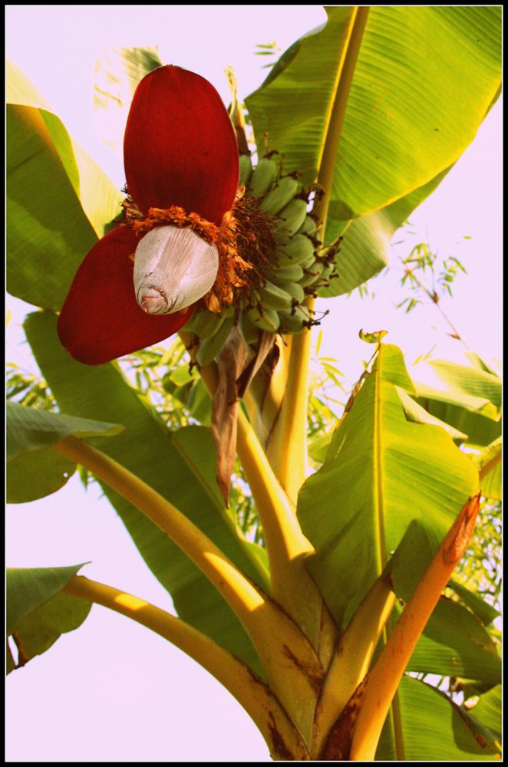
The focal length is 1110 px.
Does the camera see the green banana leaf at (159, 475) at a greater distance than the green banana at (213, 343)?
yes

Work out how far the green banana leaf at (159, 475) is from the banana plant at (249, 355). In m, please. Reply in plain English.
Straight line: 0.39 meters.

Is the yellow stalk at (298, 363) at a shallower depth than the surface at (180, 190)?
no

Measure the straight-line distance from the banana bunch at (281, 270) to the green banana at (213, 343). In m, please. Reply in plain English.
Estimated: 0.16 meters.

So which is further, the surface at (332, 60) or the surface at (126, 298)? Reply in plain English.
I'd go with the surface at (332, 60).

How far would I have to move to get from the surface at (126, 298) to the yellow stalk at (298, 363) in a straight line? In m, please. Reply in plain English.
It's about 0.45 meters.

